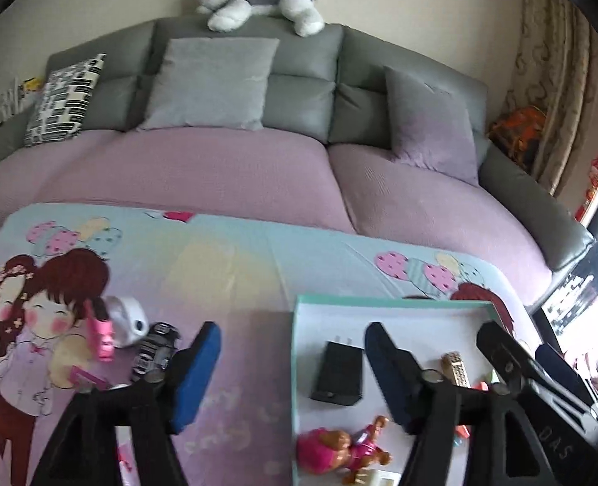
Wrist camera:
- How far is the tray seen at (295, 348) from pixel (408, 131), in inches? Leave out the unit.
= 30.6
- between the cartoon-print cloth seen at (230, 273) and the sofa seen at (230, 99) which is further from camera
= sofa
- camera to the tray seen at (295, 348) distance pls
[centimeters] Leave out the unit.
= 21.5
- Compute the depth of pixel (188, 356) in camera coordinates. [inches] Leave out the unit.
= 3.1
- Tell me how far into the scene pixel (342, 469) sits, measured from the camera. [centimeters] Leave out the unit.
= 14.7
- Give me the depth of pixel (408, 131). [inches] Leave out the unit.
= 28.6
